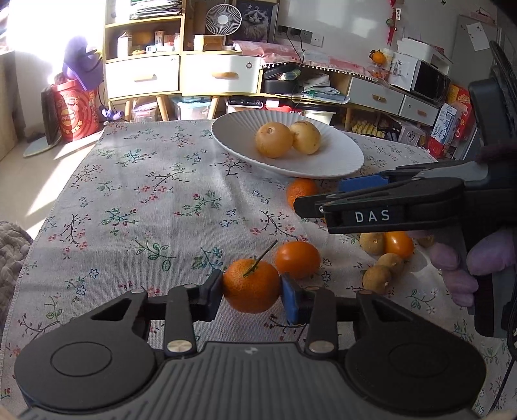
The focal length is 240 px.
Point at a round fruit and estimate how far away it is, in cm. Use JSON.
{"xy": [297, 259], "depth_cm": 17.1}
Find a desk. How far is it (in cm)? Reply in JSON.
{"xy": [145, 200], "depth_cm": 22.5}
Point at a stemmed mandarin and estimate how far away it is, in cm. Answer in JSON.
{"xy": [251, 286], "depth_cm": 12.5}
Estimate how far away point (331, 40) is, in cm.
111.3
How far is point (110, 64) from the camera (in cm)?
76.2
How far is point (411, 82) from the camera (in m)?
1.09
